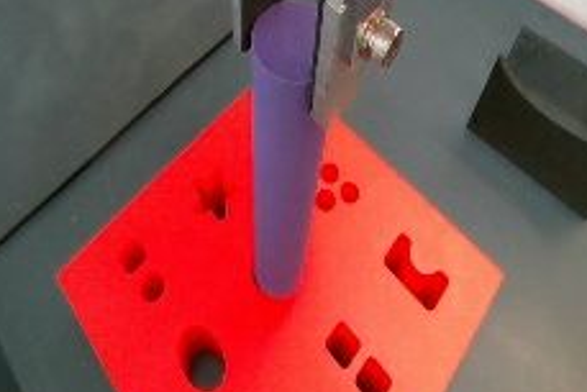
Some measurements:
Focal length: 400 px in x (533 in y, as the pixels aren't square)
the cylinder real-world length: 6.2 inches
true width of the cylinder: 1.2 inches
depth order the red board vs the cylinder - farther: the red board
